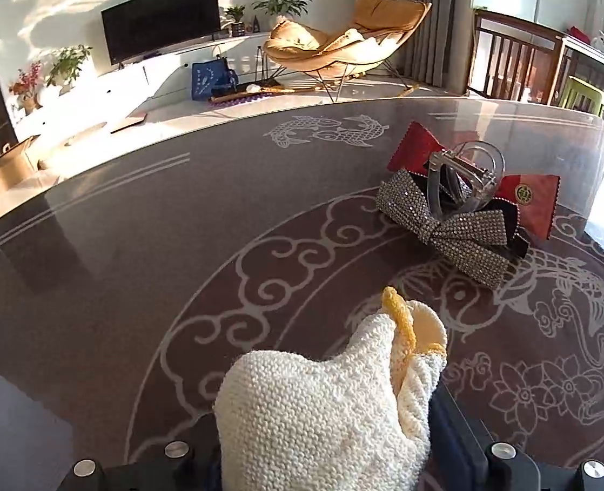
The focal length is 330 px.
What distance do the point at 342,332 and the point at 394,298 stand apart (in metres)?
0.038

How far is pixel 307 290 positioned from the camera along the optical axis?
0.160 m

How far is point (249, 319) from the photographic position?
5.90 inches

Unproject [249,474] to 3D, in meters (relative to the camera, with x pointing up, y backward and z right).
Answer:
(-0.051, -0.061, -0.013)

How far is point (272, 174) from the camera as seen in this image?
0.245 metres

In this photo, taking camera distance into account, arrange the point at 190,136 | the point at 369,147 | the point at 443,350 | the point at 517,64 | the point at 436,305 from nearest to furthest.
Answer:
the point at 443,350 < the point at 436,305 < the point at 369,147 < the point at 190,136 < the point at 517,64

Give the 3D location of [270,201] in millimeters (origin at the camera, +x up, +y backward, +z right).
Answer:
(30, -219, -21)

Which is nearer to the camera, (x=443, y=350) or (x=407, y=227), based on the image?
(x=443, y=350)

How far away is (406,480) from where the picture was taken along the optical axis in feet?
0.208

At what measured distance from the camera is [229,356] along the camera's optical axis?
13.6 centimetres

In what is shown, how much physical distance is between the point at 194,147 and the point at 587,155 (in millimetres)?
452

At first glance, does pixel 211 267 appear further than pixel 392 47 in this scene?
No

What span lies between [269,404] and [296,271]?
100 mm

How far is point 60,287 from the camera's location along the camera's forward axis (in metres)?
0.180

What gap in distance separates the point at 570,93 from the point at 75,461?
2.414m

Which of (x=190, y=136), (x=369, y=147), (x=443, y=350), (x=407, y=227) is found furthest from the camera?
(x=190, y=136)

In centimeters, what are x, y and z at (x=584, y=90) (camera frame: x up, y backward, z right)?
(103.8, -129.1, 160.4)

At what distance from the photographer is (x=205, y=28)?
2128 millimetres

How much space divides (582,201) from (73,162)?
2.449 meters

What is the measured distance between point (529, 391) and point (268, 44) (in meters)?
1.910

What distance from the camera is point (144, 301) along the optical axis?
0.164 meters

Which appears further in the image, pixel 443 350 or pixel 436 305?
pixel 436 305

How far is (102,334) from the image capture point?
15.0 centimetres
